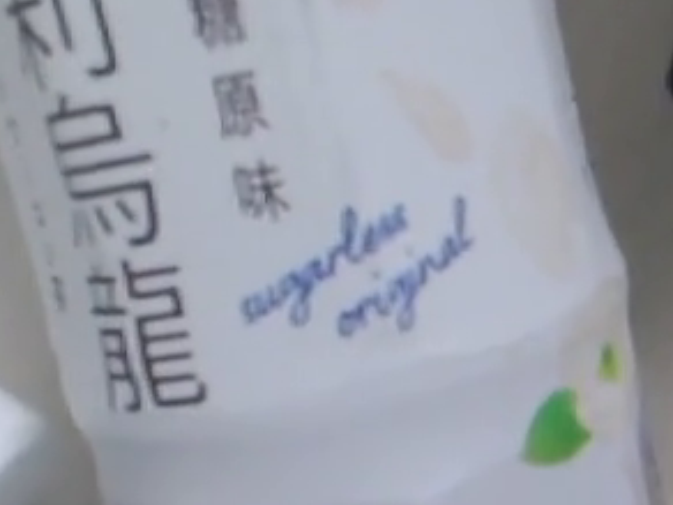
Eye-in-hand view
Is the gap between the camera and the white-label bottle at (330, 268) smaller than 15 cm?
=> Yes.
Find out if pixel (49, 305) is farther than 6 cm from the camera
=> Yes.
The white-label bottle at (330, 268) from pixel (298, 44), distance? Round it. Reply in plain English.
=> The distance from the white-label bottle at (330, 268) to pixel (298, 44) is 2 cm.
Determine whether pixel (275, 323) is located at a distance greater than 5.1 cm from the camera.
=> Yes.
